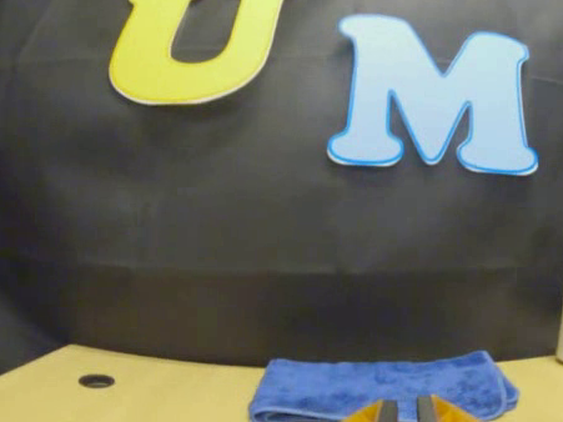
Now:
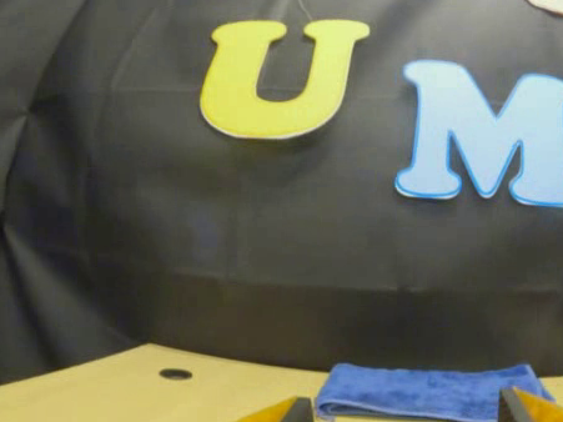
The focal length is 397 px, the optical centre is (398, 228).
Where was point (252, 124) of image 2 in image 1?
[165, 88]
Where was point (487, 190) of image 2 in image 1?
[432, 156]
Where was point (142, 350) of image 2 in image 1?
[64, 353]
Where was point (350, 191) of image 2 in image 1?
[277, 160]
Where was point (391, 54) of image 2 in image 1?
[326, 9]
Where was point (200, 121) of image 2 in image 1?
[109, 90]
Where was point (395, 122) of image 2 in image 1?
[328, 83]
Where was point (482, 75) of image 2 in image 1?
[427, 31]
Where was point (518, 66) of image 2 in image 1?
[467, 24]
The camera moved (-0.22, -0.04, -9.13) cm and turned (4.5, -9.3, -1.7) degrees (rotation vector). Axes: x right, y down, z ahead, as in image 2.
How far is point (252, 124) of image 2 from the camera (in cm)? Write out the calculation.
In image 1: (165, 88)
Lens distortion: too large to triangulate
Depth by eye ~ 75.5 cm
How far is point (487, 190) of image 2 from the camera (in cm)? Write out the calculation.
In image 1: (432, 156)
Lens distortion: too large to triangulate
Depth by eye ~ 77.7 cm
